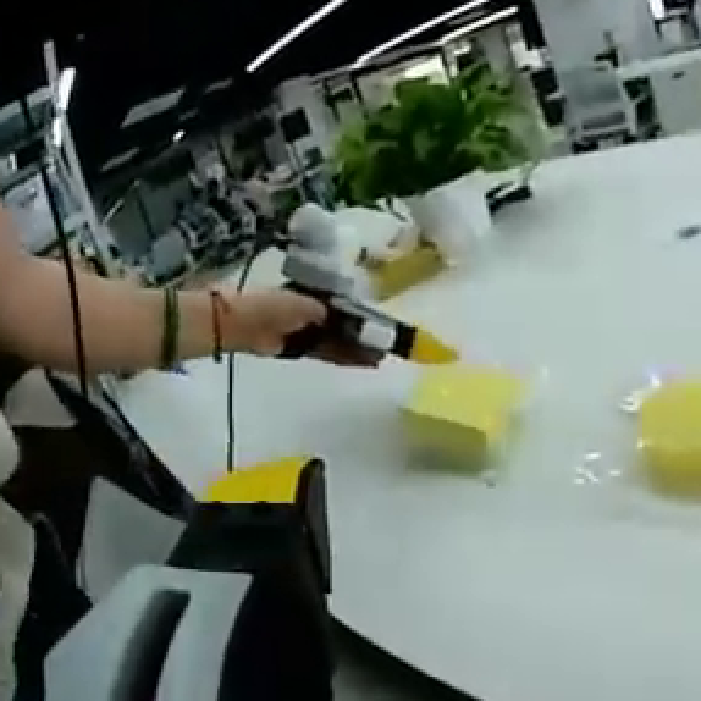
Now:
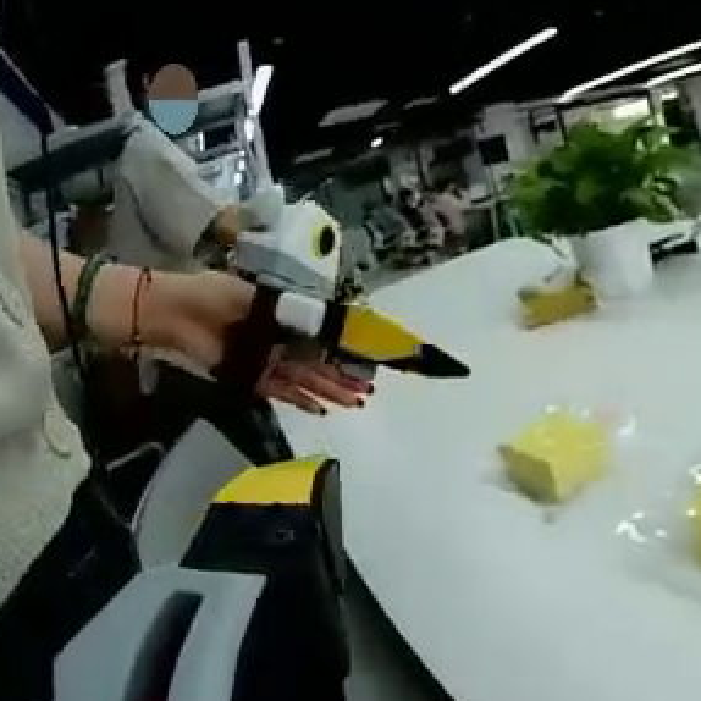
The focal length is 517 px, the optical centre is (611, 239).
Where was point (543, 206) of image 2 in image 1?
[373, 170]
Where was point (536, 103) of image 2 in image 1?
[330, 73]
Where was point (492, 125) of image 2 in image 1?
[289, 101]
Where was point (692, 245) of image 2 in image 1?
[525, 191]
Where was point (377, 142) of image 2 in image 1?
[179, 136]
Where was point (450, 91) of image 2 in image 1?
[246, 70]
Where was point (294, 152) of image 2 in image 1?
[101, 159]
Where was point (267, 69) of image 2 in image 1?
[70, 72]
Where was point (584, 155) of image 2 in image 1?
[414, 110]
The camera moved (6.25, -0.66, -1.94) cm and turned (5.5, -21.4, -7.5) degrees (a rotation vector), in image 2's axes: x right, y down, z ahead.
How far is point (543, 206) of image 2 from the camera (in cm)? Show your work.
Match in image 1: (373, 170)
Lens distortion: too large to triangulate
Depth ≈ 95.8 cm
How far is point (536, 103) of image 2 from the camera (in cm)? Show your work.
Match in image 1: (330, 73)
Lens distortion: too large to triangulate
Depth ≈ 563.1 cm
